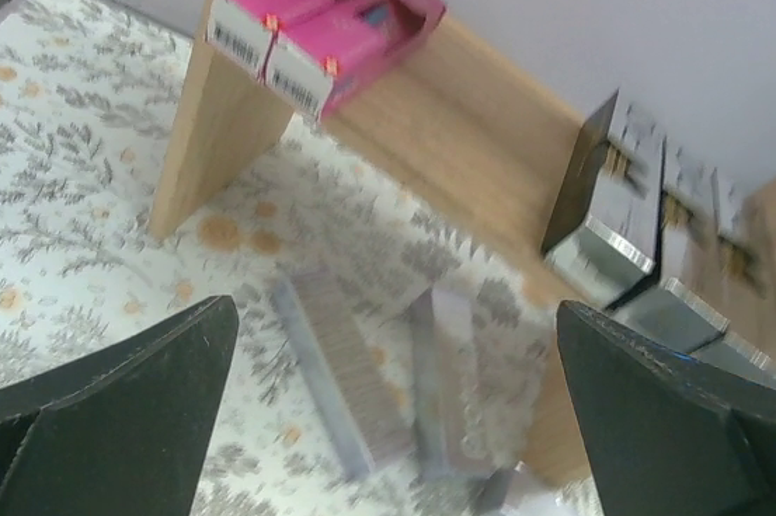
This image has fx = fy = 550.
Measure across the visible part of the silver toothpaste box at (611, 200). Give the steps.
Actual span ~ 6.3 cm
Edges: (563, 184), (658, 216)
Span in pixels = sqrt((658 - 563)**2 + (216 - 184)**2) = 100 px
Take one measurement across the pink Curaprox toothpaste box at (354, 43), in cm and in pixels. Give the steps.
Actual span ~ 4.8 cm
Edges: (329, 9), (378, 75)
Span in pixels = sqrt((378 - 329)**2 + (75 - 9)**2) = 82 px
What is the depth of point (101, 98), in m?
0.51
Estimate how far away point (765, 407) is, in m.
0.08
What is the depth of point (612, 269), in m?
0.30
